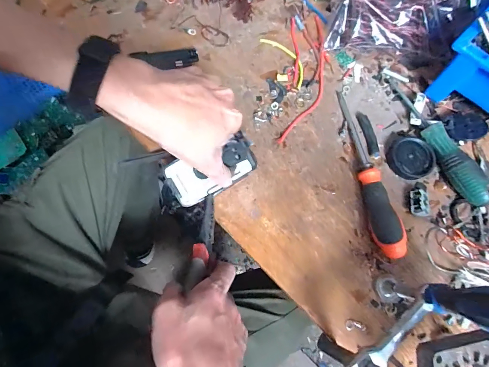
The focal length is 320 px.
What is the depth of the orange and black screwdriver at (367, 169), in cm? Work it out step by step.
Edge pixels: (341, 92), (394, 259)
Actual span across the line of sight ≈ 20.8 cm
Span in the image = √((394 - 341)² + (259 - 92)²) = 175 px
Depth = focal length × actual span / span in the image = 320 × 20.8 / 175 = 38.0 cm
